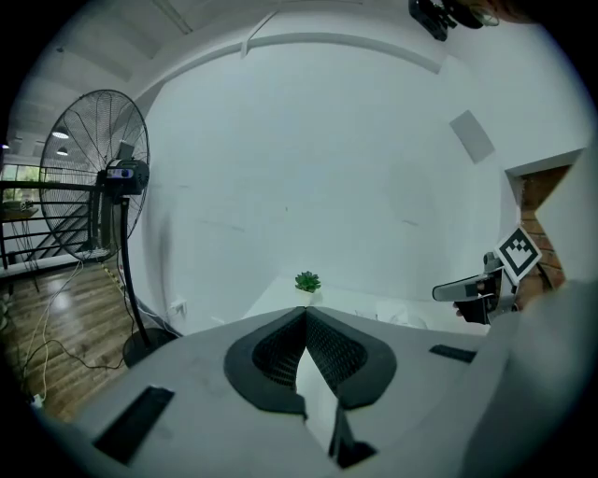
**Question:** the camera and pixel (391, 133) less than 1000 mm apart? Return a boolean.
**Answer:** true

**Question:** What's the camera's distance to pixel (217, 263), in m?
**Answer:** That's 0.562 m.

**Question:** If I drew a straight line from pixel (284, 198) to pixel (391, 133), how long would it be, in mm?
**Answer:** roughly 503 mm

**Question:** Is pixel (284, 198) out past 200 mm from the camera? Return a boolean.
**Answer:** true

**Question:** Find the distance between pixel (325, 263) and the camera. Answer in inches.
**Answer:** Roughly 19.8 in from the viewpoint.

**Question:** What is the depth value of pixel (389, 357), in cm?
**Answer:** The depth is 4.3 cm.

